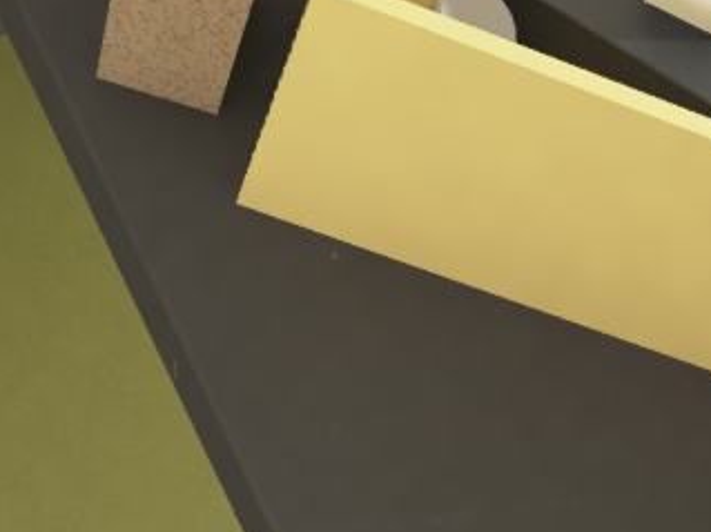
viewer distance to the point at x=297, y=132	44.7 centimetres
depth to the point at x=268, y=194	48.0 centimetres
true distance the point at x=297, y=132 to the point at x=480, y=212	6.9 centimetres
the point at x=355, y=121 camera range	43.5 centimetres
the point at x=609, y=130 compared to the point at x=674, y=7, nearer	the point at x=609, y=130
